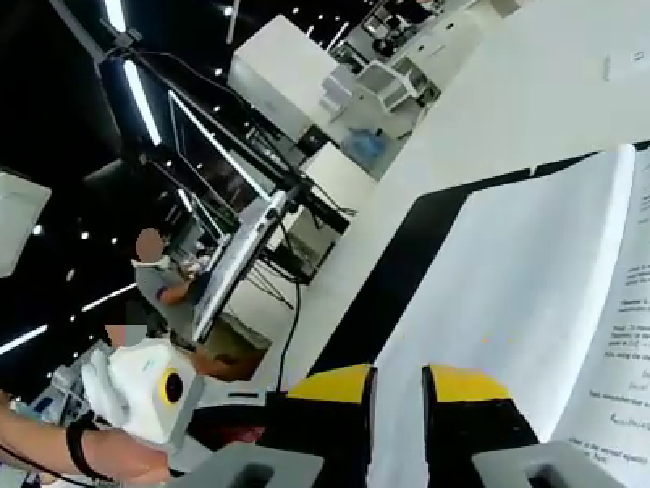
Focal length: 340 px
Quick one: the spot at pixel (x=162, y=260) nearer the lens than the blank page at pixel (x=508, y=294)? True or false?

False.

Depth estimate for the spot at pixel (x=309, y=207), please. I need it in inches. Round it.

28 inches.

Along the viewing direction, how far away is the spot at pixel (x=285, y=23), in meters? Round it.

4.21 meters.

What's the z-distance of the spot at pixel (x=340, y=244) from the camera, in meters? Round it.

0.58 meters.

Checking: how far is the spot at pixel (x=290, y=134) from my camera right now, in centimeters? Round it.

478 centimeters.

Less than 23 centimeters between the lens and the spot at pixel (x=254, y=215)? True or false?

False.

